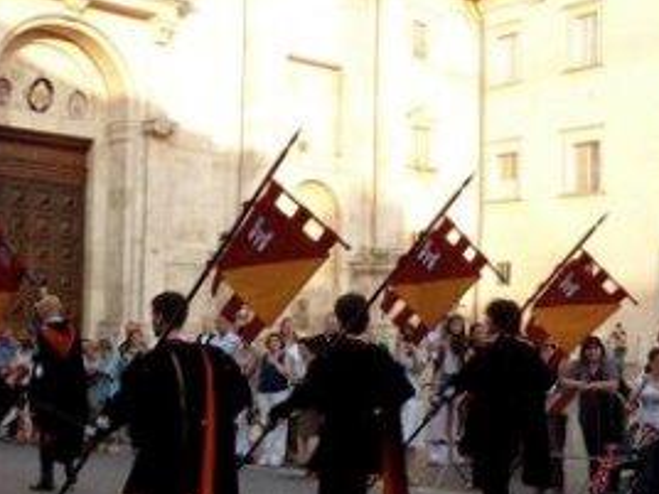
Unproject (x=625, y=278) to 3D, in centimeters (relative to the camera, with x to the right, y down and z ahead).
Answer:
(794, 86, 3432)

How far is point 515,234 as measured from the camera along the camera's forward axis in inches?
1467

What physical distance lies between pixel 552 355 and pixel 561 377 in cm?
52

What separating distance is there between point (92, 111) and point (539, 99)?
1441cm

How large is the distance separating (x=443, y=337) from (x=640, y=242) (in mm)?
17591

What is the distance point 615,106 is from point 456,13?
6.09 m

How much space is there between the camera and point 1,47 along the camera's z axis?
82.9 feet

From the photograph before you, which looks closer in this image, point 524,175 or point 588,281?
point 588,281

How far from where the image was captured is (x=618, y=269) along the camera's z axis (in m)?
34.5

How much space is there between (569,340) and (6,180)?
1592 centimetres

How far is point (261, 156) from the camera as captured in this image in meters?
28.8

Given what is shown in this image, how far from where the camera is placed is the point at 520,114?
122 feet

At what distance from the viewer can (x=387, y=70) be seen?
31.7 m

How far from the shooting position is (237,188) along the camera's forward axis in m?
28.7

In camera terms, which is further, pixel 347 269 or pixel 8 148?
pixel 347 269

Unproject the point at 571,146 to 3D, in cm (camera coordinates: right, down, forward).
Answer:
(678, -282, 3596)

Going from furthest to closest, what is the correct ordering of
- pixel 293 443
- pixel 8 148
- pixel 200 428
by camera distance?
pixel 8 148
pixel 293 443
pixel 200 428

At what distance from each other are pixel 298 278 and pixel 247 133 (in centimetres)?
1923

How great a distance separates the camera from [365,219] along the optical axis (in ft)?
103

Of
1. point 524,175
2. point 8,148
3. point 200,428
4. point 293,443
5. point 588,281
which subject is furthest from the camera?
point 524,175

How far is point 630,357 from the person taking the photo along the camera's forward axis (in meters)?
33.9

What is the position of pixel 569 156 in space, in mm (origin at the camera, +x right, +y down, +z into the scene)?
(6720, -2546, 35983)

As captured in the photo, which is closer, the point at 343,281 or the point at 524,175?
the point at 343,281
